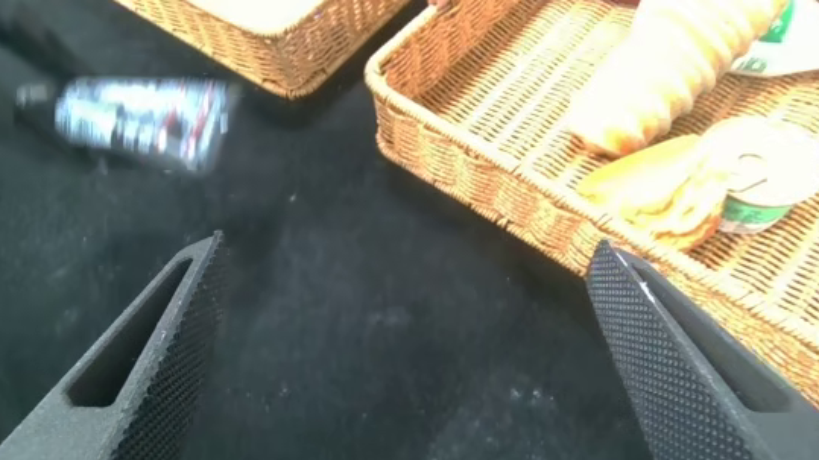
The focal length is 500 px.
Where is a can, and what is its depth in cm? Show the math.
Position in the image: (762, 152)
Opposite edges: (753, 118), (779, 221)
Span in the image = sqrt((779 - 753)^2 + (221 - 118)^2) = 106 px
Actual span: about 6.4 cm
Depth = focal length * actual span / span in the image = 500 * 6.4 / 106 = 30.2 cm
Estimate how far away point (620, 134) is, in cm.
32.2
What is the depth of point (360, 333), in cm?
32.3
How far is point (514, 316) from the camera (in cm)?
31.4
